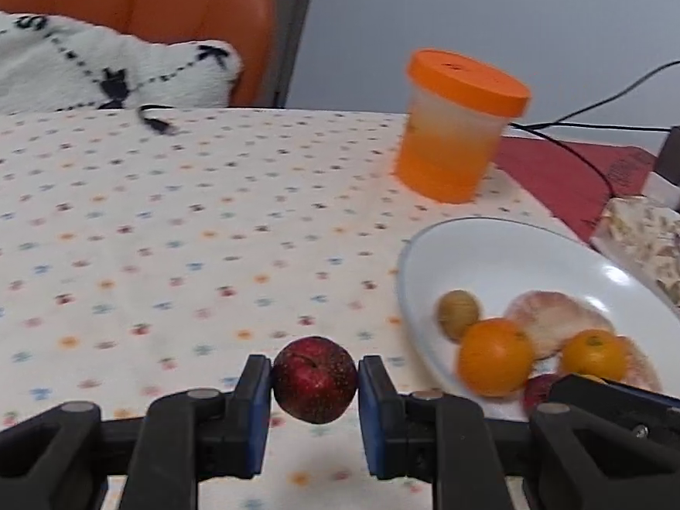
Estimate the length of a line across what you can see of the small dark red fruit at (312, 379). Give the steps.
True size ≈ 2.4 cm
Edge pixels: (298, 420), (327, 339)
Apparent size = √((327 − 298)² + (420 − 339)²) = 86 px
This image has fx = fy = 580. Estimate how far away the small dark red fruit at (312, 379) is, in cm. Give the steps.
Distance = focal length × true size / apparent size = 580 × 2.4 / 86 = 16.2 cm
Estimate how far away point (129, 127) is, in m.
0.458
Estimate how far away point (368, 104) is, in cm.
157.9
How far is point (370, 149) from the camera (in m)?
0.523
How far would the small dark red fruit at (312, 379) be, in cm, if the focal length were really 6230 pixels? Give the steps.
Distance = focal length × true size / apparent size = 6230 × 2.4 / 86 = 173.9 cm
